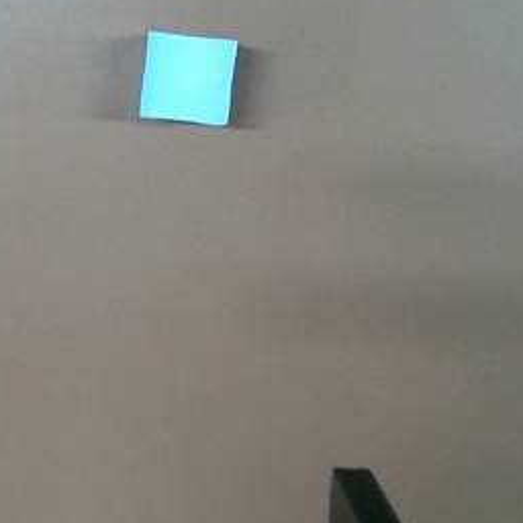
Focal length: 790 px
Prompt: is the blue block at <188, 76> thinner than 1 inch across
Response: No

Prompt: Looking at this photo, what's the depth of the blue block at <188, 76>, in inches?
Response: 21.3

